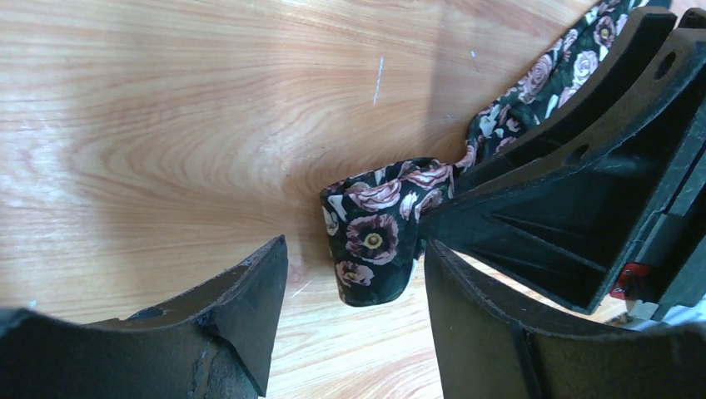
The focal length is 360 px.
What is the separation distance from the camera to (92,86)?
4.66 inches

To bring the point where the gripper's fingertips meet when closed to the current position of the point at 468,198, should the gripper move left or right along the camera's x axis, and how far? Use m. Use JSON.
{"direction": "right", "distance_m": 0.048}

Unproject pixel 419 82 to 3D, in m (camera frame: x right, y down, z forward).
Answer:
(0.032, -0.065, 0.193)

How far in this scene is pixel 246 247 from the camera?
0.16m

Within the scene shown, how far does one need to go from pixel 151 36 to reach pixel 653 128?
6.59 inches

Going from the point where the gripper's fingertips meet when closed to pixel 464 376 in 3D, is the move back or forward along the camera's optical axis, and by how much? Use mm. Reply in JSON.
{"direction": "back", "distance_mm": 57}

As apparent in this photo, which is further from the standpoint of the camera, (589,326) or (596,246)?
(596,246)

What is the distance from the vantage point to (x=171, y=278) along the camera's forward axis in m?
0.14

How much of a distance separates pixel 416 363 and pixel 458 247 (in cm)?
11.0

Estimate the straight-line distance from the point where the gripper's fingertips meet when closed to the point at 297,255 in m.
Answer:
0.04

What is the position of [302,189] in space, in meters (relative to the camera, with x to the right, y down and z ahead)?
(-0.026, -0.006, 0.168)

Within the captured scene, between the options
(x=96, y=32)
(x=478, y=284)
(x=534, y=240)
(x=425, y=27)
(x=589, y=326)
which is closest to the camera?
(x=589, y=326)

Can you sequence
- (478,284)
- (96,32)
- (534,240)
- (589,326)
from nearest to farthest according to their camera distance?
(589,326) → (478,284) → (96,32) → (534,240)

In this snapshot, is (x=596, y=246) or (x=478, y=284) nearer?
(x=478, y=284)

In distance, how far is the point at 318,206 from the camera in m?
0.17

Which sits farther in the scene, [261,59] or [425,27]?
[425,27]

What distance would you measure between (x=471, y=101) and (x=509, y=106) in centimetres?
2.4

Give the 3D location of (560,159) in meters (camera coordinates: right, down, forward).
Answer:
(0.071, -0.015, 0.126)

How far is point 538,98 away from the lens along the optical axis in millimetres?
225

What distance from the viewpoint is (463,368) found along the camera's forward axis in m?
0.09

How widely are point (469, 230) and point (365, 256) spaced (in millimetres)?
49

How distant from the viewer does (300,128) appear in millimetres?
161

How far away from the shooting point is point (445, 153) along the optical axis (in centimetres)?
21.4

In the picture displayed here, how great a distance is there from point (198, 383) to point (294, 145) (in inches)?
4.47

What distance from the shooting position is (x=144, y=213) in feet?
0.44

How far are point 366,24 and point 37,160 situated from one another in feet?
0.46

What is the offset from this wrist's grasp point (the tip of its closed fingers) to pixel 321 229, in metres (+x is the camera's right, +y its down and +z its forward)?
(-0.017, -0.005, 0.028)
